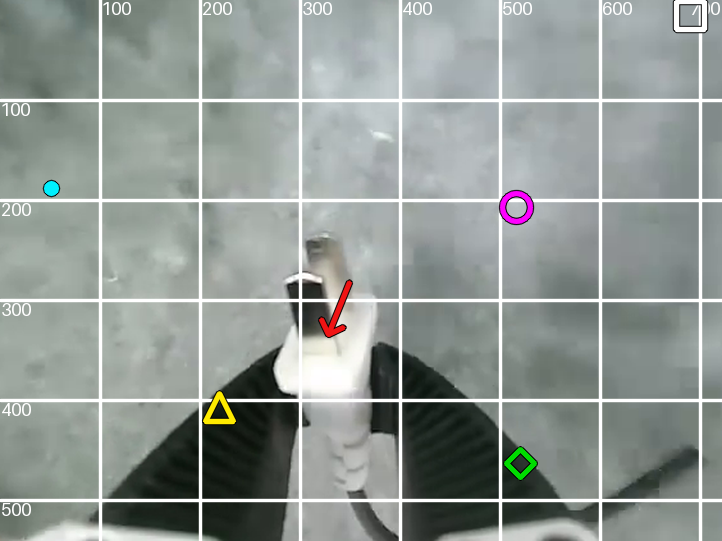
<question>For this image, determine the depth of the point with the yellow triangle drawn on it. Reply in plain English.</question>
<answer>Its depth is about 104 millimeters.</answer>
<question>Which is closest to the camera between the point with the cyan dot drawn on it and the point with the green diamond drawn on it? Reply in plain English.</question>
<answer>The point with the green diamond drawn on it is the nearer one.</answer>
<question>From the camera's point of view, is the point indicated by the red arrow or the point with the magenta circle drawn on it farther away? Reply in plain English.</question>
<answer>The point with the magenta circle drawn on it sits farther back.</answer>
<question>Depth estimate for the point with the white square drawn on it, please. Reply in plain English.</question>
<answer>It's 119 millimeters away.</answer>
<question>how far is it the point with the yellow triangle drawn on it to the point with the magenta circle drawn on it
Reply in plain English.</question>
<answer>The distance is about 81 millimeters.</answer>
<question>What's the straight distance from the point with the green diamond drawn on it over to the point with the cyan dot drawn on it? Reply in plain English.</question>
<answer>Looks like 118 millimeters.</answer>
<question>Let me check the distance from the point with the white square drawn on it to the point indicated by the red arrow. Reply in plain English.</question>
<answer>~101 millimeters</answer>
